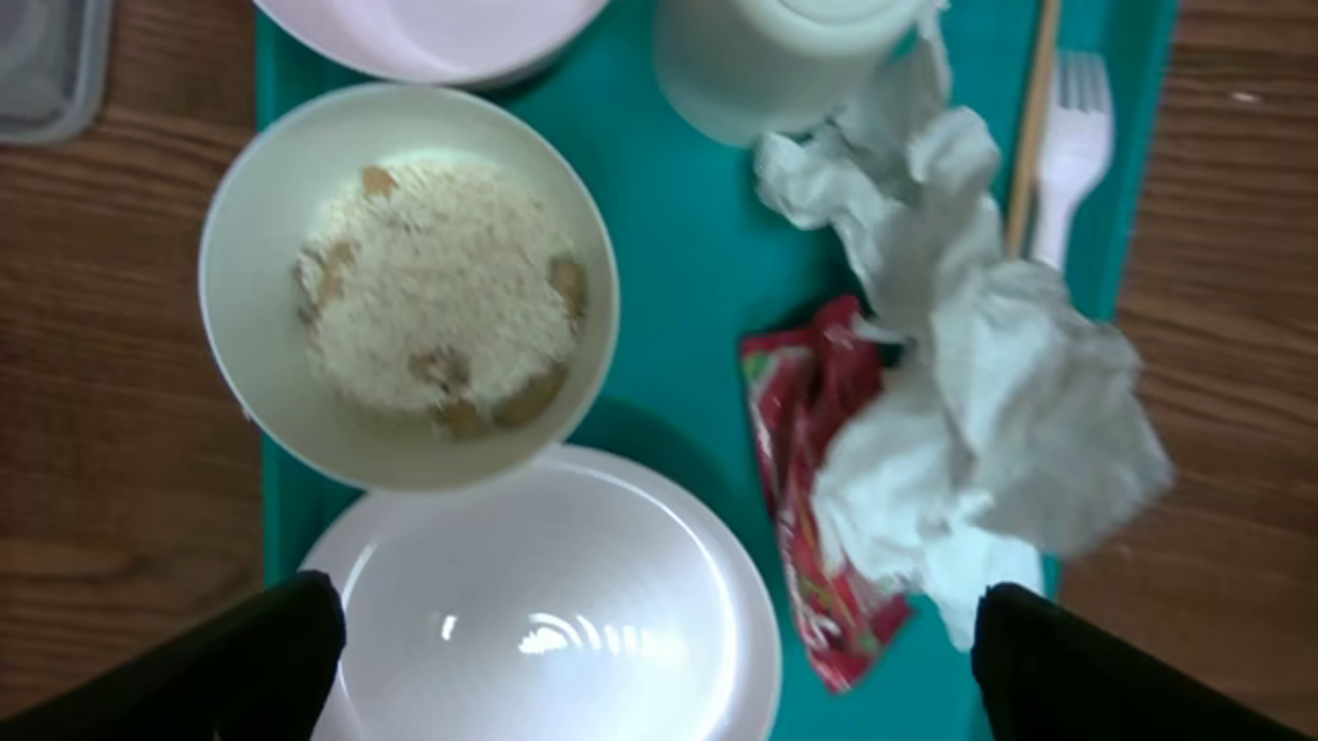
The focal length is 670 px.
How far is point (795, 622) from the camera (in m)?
0.24
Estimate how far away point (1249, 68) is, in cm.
25.1
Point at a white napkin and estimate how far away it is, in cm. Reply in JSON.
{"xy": [999, 462], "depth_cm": 19.3}
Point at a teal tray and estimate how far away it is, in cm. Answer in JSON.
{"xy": [703, 239], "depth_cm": 24.4}
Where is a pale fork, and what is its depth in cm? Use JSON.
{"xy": [1078, 134], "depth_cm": 23.7}
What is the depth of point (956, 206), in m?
0.19
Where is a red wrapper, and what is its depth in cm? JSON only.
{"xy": [812, 369], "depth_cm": 23.3}
